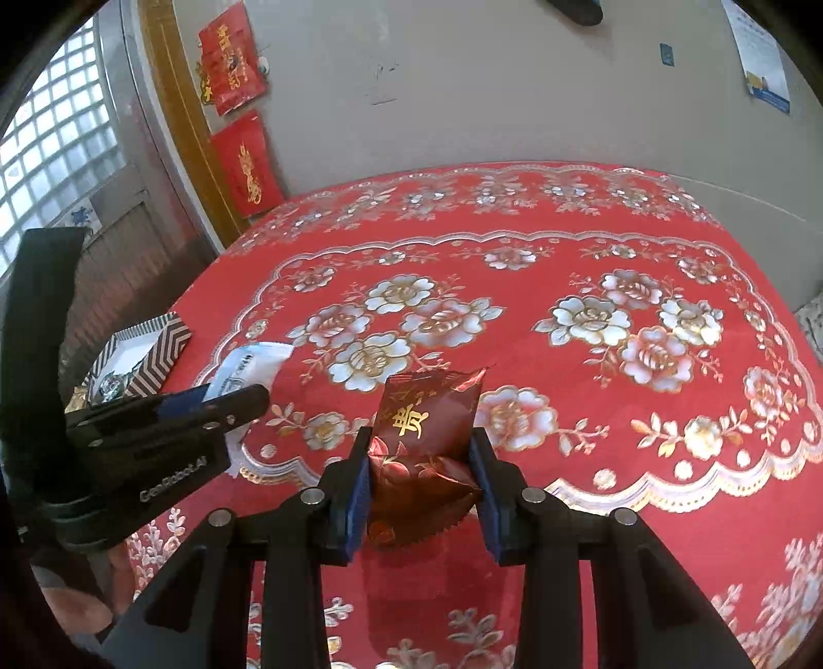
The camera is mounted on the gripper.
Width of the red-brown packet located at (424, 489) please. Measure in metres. Edge to edge, the red-brown packet located at (424, 489) spans 0.03 m.
